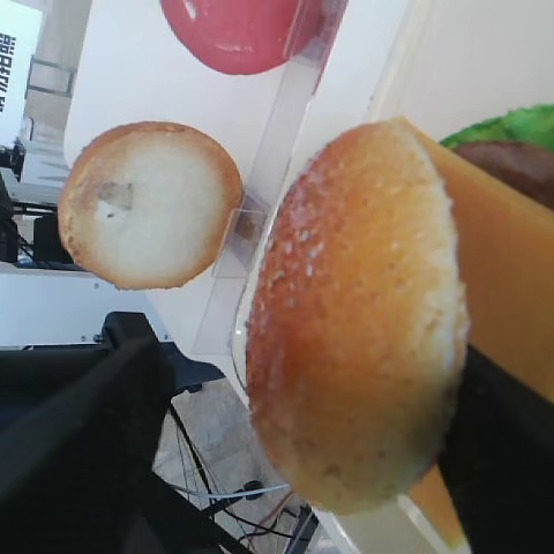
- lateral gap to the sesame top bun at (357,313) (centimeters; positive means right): 1.1
